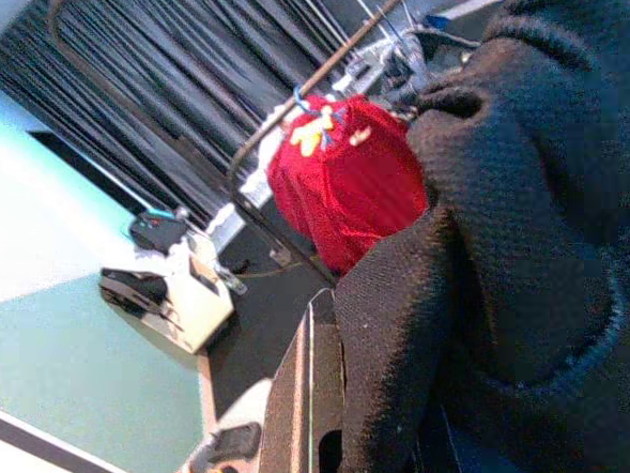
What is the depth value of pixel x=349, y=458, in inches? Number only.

2.4

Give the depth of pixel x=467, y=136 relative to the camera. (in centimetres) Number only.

6.2

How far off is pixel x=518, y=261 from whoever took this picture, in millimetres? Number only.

59

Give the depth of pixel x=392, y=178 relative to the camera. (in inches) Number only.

34.3

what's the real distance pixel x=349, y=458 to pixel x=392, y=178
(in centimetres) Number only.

83.7

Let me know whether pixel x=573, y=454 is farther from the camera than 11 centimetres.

No

